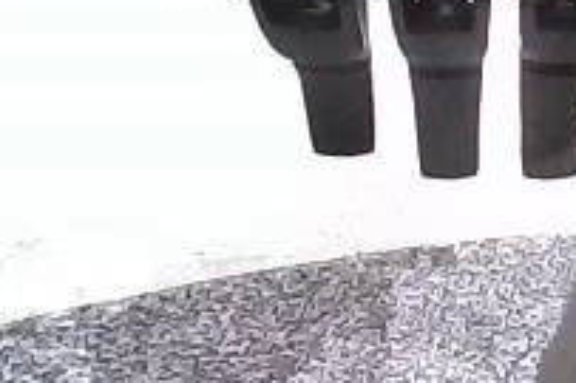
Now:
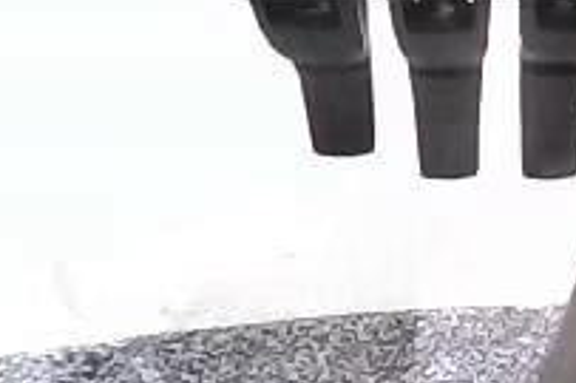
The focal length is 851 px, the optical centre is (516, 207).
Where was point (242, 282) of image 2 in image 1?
[133, 251]
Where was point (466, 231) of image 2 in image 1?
[364, 176]
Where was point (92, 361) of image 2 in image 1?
out of view
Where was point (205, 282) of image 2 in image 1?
[93, 254]
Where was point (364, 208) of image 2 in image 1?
[255, 163]
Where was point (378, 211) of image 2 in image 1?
[270, 165]
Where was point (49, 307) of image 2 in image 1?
out of view
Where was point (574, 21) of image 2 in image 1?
on the gripper
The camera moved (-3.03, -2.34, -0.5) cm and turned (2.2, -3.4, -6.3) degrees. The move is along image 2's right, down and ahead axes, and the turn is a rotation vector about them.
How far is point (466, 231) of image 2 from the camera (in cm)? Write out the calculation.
In image 1: (364, 176)
Lens distortion: small
With the camera's turn undone = (364, 176) rotated by (-2.2, 3.4, 6.3) degrees = (418, 195)
Disparity in x = 418 - 466 = -48 px
Pixels from centre = 418 - 516 = -98 px
Depth = (focal length * move right - pixels from centre * move ahead) / disparity = (851 * (-3.03) - (-98) * (-0.5)) / (-48) = (-2578.53 - 49) / (-48) = -2627.53 / (-48) = 54.7 cm
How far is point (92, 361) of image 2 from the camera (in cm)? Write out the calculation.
In image 1: out of view, so can't triangulate
Depth by eye: about 47.7 cm
